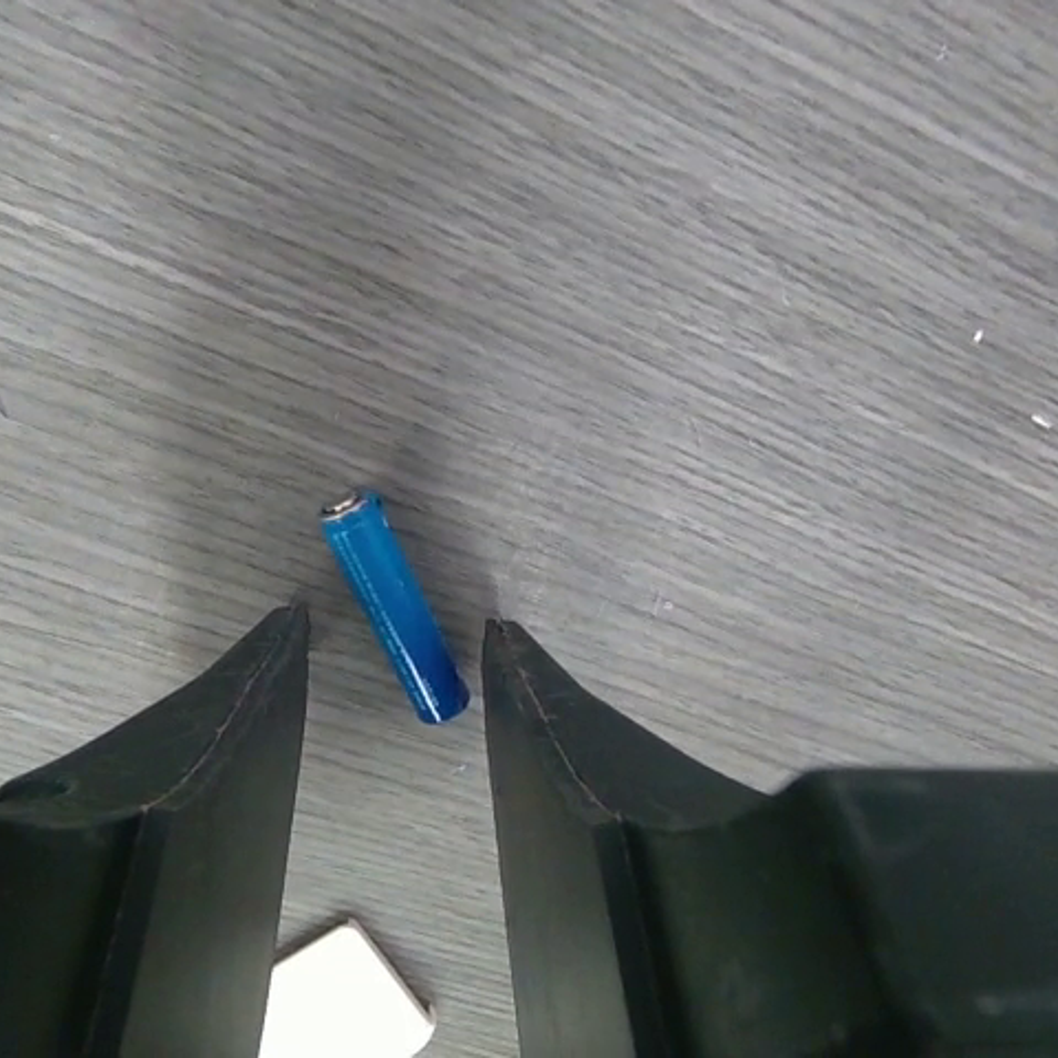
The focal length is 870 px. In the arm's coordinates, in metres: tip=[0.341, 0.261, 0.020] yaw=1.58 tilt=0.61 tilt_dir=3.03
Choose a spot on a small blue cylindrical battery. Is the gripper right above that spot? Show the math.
Small blue cylindrical battery: pixel (358, 534)
Going straight down, the gripper lands at: (392, 632)
Offset right in the picture ≈ -0.006 m
Offset up in the picture ≈ 0.018 m
Picture right, in the arm's axes = (cos(yaw), sin(yaw)) = (cos(1.58), sin(1.58)) = (-0.009, 1.000)
Picture up, in the arm's axes = (-sin(yaw), cos(yaw)) = (-1.000, -0.009)
Move = offset right × picture right + offset up × picture up = -0.006 × (-0.009, 1.000) + 0.018 × (-1.000, -0.009) = (-0.018, -0.006) m
Target = tip + move = (0.341, 0.261) + (-0.018, -0.006) = (0.323, 0.255) m
Length of the move = √((-0.018)² + (-0.006)²) = 0.019 m
Lined up (within 0.02 m)? 0.019 < 0.02, so yes
